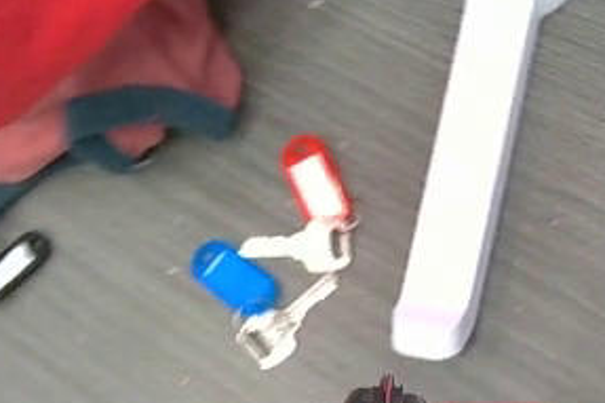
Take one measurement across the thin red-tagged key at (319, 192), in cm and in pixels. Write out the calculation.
Physical span ≈ 4.3 cm
Edges: (297, 138), (332, 222)
Span in the image = √((332 − 297)² + (222 − 138)²) = 91 px
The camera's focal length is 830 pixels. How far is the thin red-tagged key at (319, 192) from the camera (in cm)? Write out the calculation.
Depth = focal length × physical span / span in the image = 830 × 4.3 / 91 = 39.2 cm
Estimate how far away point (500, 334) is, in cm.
35.1
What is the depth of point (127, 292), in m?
0.398
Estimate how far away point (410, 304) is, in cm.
33.9
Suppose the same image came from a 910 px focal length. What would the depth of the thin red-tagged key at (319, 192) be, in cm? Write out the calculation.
Depth = focal length × physical span / span in the image = 910 × 4.3 / 91 = 43.0 cm
